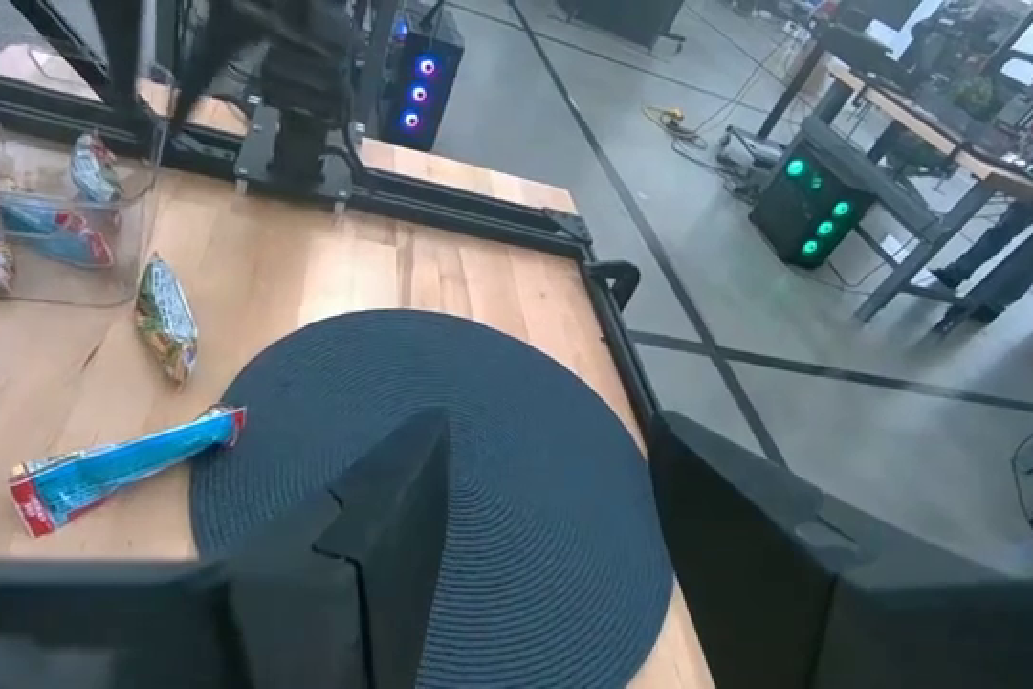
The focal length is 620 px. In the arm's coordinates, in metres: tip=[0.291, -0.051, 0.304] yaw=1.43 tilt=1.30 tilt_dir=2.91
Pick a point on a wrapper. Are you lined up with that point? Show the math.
Wrapper: at (64, 485)
Going straight down, the gripper lands: below the picture
Gap right in the picture ≈ -0.181 m
Gap up in the picture ≈ 0.162 m
Picture right, in the arm's axes = (cos(yaw), sin(yaw)) = (cos(1.43), sin(1.43)) = (0.140, 0.990)
Picture up, in the arm's axes = (-sin(yaw), cos(yaw)) = (-0.990, 0.140)
Move = gap right · picture right + gap up · picture up = -0.181 · (0.140, 0.990) + 0.162 · (-0.990, 0.140) = (-0.186, -0.157) m
Goal = tip + move = (0.291, -0.051) + (-0.186, -0.157) = (0.105, -0.208) m
Length of the move = √((-0.186)² + (-0.157)²) = 0.243 m
Lined up (within 0.02 m)? 0.243 ≥ 0.02, so no
